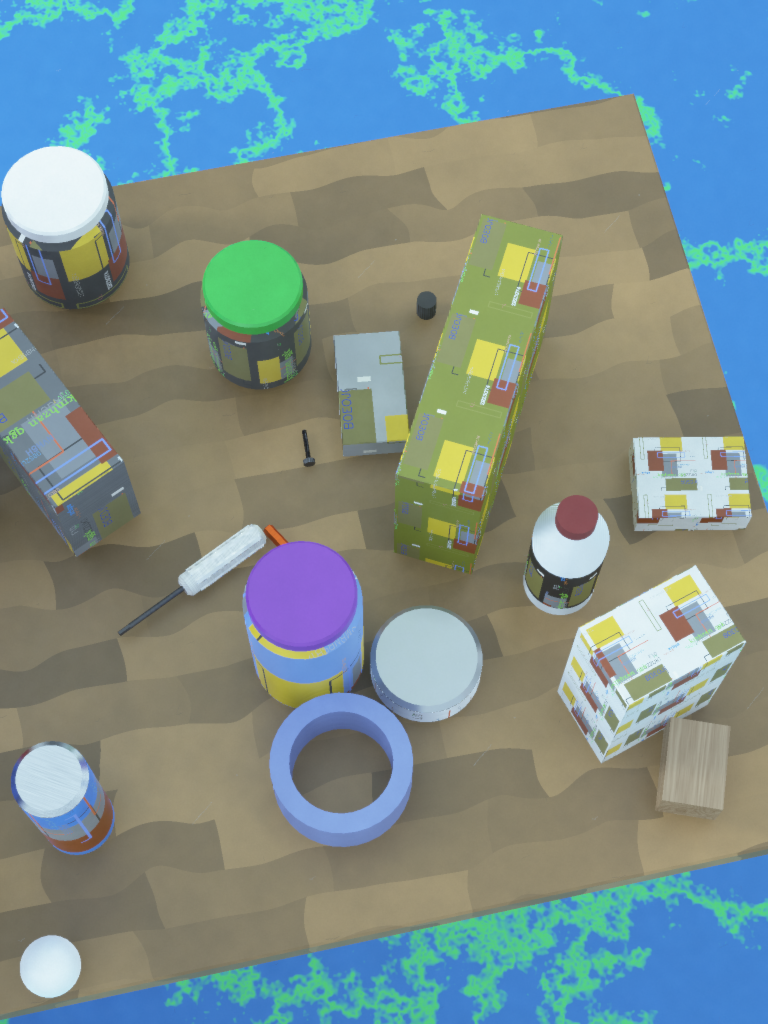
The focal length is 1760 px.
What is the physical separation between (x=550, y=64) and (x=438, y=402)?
4.312ft

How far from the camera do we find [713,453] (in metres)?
1.396

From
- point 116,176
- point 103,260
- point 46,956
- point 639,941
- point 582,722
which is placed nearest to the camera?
point 46,956

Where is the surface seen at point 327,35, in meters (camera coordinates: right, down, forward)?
(-0.079, -0.670, 2.468)

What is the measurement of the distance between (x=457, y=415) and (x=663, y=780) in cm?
30.9

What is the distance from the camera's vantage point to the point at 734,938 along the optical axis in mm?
1996

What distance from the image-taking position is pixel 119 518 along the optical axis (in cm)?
138.6

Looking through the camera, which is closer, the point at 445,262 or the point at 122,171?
the point at 445,262

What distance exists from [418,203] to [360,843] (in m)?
0.557

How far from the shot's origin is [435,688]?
1315 mm

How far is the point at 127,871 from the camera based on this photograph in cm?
129.7

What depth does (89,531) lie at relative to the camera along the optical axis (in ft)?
4.489

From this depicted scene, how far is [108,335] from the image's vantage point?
1.467 metres

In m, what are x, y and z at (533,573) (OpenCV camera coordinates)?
(0.113, 0.047, 1.330)

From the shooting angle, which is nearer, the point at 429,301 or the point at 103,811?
the point at 103,811

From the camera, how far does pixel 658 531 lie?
1401mm

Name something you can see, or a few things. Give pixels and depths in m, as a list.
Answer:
- can (426,663): 1.322 m
- jar (256,314): 1.352 m

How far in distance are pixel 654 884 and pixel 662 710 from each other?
81.2 cm
